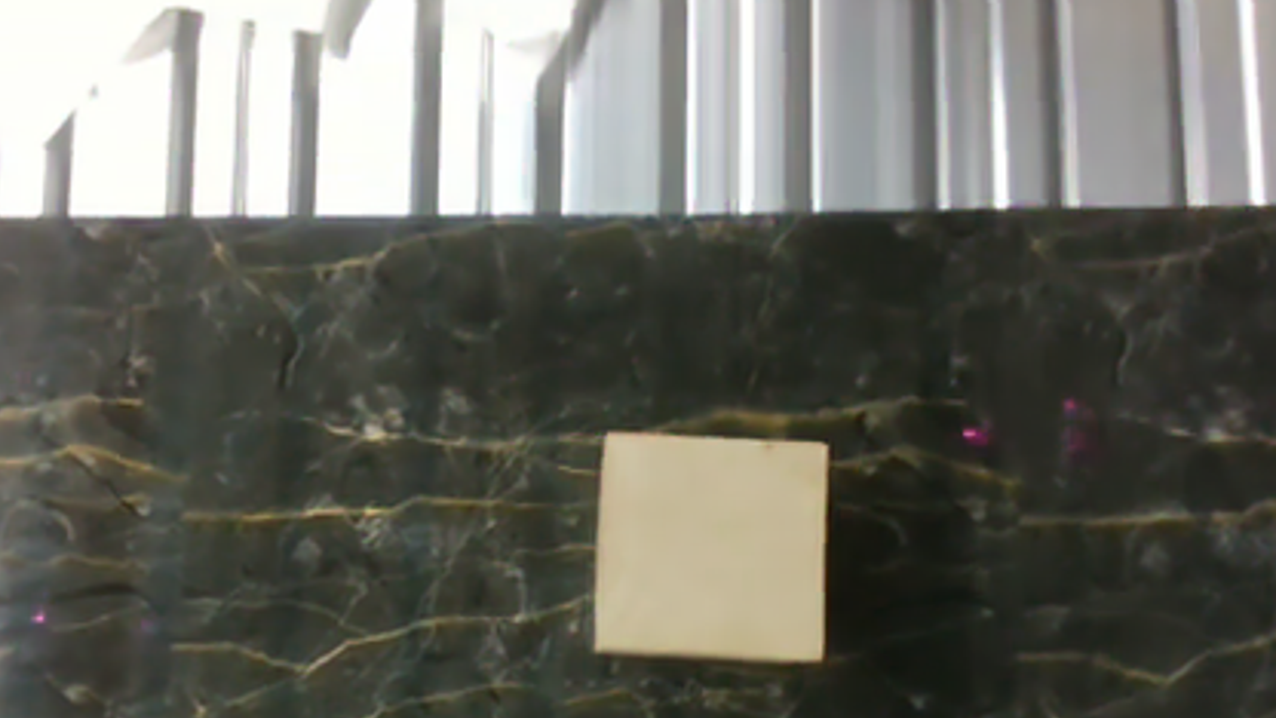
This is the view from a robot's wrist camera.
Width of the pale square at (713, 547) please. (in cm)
6.1 cm.
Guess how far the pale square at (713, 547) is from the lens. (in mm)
368 mm.
